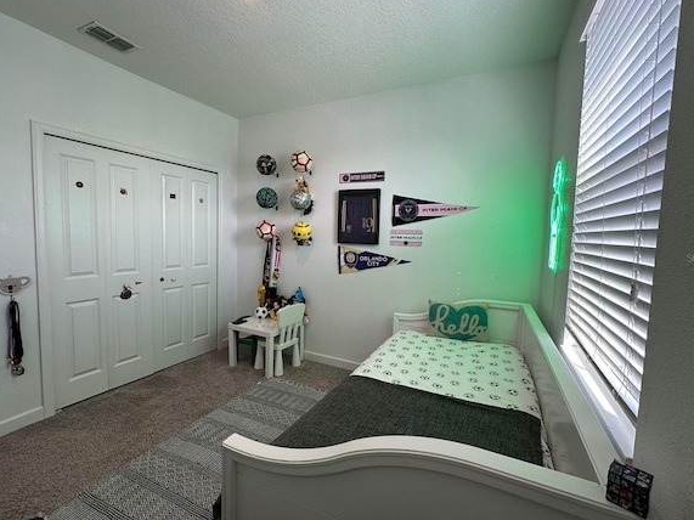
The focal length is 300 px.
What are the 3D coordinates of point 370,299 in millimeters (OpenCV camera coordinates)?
(217, 368, 2844)

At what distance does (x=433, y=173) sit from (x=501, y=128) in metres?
0.58

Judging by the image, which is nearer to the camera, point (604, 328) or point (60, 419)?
point (604, 328)

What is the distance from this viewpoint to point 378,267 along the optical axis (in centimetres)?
279

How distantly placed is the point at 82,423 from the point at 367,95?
3334 mm

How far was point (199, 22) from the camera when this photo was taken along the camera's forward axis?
1.81 m

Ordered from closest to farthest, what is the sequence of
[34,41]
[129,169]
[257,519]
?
[257,519], [34,41], [129,169]

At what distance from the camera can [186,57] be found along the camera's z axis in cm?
217

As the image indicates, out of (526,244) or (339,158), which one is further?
(339,158)

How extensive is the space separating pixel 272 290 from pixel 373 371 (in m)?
1.81

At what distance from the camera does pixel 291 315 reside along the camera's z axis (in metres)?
2.86

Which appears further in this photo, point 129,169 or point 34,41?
point 129,169

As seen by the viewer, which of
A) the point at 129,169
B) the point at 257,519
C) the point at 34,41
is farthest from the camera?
the point at 129,169

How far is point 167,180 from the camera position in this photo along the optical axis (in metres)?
2.73

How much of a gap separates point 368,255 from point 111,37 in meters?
2.43

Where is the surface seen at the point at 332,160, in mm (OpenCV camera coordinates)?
(-142, -963, 2914)

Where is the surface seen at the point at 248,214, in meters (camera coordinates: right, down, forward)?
(-1.10, -0.51, 3.36)

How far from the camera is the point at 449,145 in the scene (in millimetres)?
2486

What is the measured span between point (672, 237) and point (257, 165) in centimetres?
315

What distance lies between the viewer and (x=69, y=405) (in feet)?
7.21

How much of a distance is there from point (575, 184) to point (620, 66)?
23.3 inches

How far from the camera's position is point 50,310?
208 centimetres

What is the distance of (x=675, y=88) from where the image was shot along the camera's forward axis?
58 centimetres
